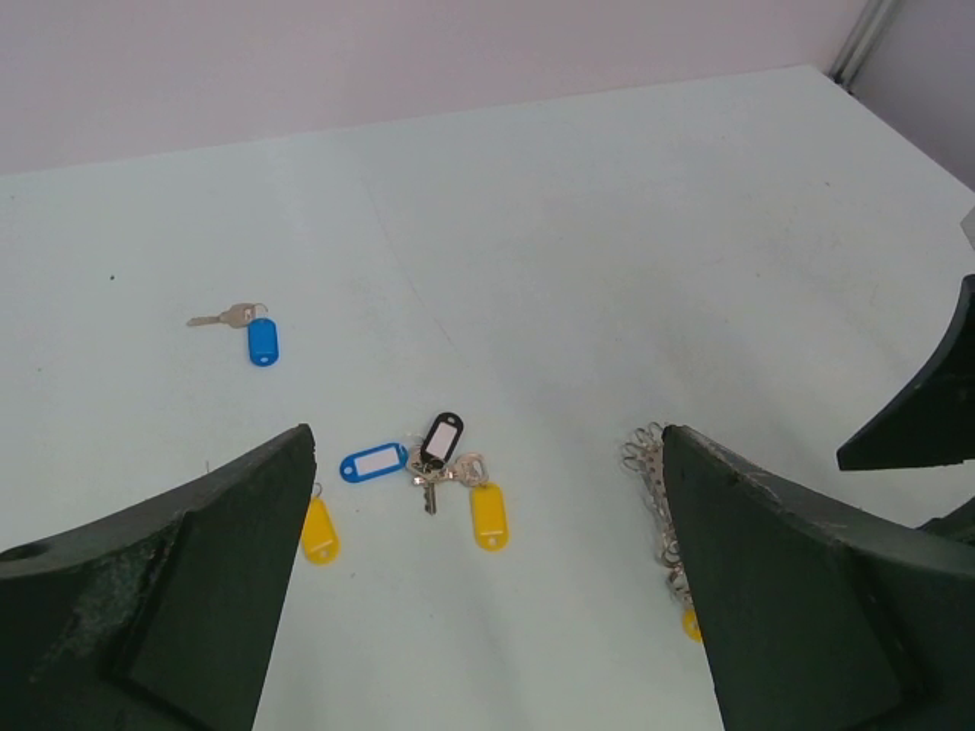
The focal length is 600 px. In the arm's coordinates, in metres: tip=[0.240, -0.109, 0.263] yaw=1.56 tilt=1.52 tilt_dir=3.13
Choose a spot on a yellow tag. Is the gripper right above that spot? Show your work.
Yellow tag: at (489, 517)
Going straight down, the gripper lands at: (457, 655)
Offset right in the picture ≈ 0.019 m
Offset up in the picture ≈ 0.086 m
Picture right, in the arm's axes = (cos(yaw), sin(yaw)) = (cos(1.56), sin(1.56)) = (0.011, 1.000)
Picture up, in the arm's axes = (-sin(yaw), cos(yaw)) = (-1.000, 0.011)
Move = offset right × picture right + offset up × picture up = 0.019 × (0.011, 1.000) + 0.086 × (-1.000, 0.011) = (-0.086, 0.020) m
Target = tip + move = (0.240, -0.109) + (-0.086, 0.020) = (0.154, -0.089) m
Length of the move = √((-0.086)² + 0.020²) = 0.088 m
Lined up (within 0.02 m)? 0.088 ≥ 0.02, so no
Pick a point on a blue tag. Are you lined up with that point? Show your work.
Blue tag: at (262, 331)
Going straight down, the gripper lands at: (457, 655)
Offset right in the picture ≈ -0.163 m
Offset up in the picture ≈ 0.234 m
Picture right, in the arm's axes = (cos(yaw), sin(yaw)) = (cos(1.56), sin(1.56)) = (0.011, 1.000)
Picture up, in the arm's axes = (-sin(yaw), cos(yaw)) = (-1.000, 0.011)
Move = offset right × picture right + offset up × picture up = -0.163 × (0.011, 1.000) + 0.234 × (-1.000, 0.011) = (-0.236, -0.160) m
Target = tip + move = (0.240, -0.109) + (-0.236, -0.160) = (0.004, -0.269) m
Length of the move = √((-0.236)² + (-0.160)²) = 0.285 m
Lined up (within 0.02 m)? 0.285 ≥ 0.02, so no
